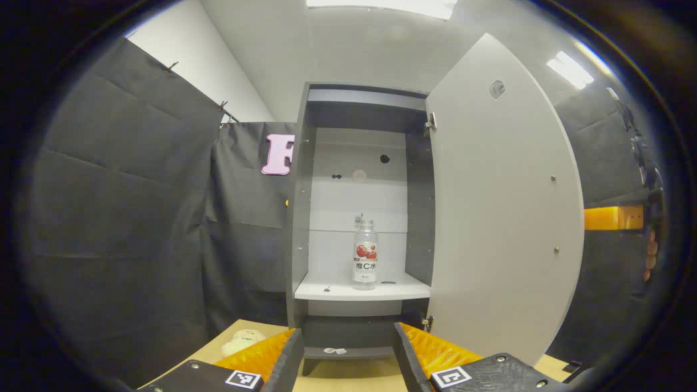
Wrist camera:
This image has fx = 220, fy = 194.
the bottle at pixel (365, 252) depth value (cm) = 52.5
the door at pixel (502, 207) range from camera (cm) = 27.4
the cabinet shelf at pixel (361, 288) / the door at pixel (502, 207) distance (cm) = 40.2
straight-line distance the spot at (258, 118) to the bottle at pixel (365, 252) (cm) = 273.5
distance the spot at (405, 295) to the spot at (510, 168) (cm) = 39.3
